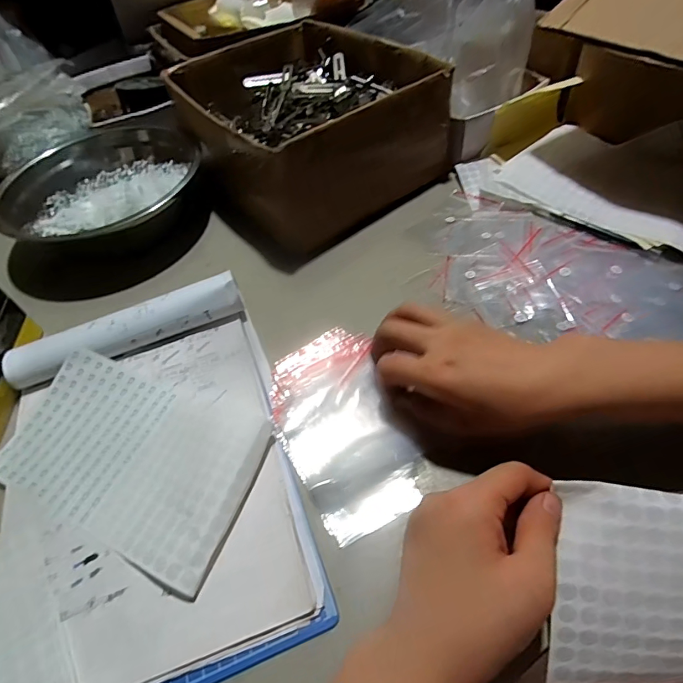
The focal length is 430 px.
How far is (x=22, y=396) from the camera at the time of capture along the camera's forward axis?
1.294 ft

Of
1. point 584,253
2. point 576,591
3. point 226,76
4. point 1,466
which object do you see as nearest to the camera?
point 576,591

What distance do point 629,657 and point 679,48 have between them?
48.3cm

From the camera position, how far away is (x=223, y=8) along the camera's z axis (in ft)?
2.373

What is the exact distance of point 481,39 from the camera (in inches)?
20.56

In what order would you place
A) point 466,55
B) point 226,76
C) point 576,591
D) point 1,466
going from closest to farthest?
point 576,591, point 1,466, point 466,55, point 226,76

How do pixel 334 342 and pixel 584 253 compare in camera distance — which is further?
pixel 584 253

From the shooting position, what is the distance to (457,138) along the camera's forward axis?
1.752 feet

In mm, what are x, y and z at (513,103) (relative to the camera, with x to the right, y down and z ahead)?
(208, -287, 518)

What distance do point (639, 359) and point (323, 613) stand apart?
0.841 feet

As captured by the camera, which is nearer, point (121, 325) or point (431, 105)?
point (121, 325)

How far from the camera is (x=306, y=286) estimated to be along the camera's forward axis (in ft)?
1.559

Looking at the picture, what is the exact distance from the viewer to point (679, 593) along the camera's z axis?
24.0cm

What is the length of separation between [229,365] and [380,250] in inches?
8.41

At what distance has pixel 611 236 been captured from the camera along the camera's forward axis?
1.487 ft

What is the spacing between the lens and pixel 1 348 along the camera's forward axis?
15.57 inches

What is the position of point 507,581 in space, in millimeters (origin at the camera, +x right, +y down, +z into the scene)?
(83, 121, 215)

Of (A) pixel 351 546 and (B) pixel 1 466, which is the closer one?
(A) pixel 351 546

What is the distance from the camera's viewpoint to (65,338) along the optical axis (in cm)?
39.4

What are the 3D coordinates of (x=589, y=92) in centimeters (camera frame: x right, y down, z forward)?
(31.2, -31.3, 54.0)

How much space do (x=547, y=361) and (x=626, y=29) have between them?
364 millimetres

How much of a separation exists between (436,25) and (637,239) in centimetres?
37.8

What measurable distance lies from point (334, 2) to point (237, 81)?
20.9cm
